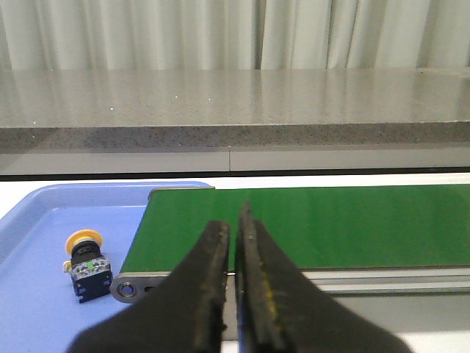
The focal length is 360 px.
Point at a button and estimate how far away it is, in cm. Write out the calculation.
Pixel: (86, 261)
Opposite edges: (65, 272), (106, 258)
Span in pixels = √((106 - 65)² + (272 - 258)²) = 43 px
Actual span ≈ 4.2 cm
Depth = focal length · actual span / span in pixels = 360 · 4.2 / 43 = 35.2 cm
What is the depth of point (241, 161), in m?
0.623
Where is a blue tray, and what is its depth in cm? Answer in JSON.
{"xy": [33, 243], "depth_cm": 44.7}
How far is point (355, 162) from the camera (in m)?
0.623
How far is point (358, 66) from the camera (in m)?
1.050
